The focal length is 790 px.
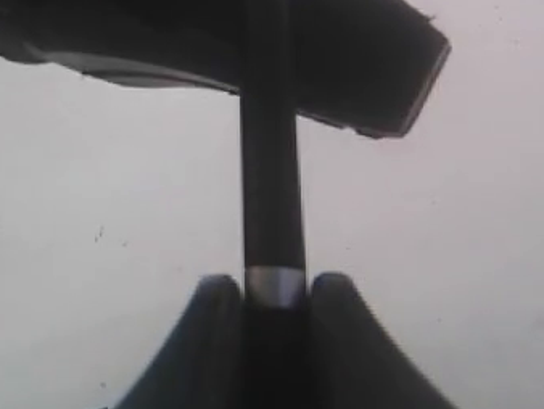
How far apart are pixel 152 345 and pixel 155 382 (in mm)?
275

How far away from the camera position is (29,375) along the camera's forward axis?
1.186ft

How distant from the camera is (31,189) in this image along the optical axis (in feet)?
1.42

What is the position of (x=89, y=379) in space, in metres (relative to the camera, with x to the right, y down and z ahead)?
(-0.079, 0.075, 0.352)

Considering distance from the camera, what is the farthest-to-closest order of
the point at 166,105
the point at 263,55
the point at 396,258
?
1. the point at 166,105
2. the point at 396,258
3. the point at 263,55

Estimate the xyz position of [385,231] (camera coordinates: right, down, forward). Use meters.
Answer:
(0.052, 0.012, 0.371)

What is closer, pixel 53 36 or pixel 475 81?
pixel 53 36

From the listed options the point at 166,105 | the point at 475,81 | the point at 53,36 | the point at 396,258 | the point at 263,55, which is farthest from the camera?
the point at 166,105

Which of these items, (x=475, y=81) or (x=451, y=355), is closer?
(x=451, y=355)

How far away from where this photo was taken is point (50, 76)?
0.48 metres

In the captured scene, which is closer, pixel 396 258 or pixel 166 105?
pixel 396 258

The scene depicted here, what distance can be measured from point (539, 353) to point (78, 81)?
0.30 meters

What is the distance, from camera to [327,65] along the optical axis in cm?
16.6

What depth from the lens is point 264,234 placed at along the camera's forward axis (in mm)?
110

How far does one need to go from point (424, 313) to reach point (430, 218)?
0.160 ft

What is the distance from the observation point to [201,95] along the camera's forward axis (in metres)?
0.45

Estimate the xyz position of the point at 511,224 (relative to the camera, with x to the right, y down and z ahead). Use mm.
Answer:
(107, 9, 360)

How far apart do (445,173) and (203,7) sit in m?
0.24

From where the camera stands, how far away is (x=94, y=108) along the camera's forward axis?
461 millimetres

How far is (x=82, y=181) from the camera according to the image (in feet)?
1.40

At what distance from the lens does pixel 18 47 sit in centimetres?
16.5

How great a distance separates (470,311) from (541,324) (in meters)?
0.03
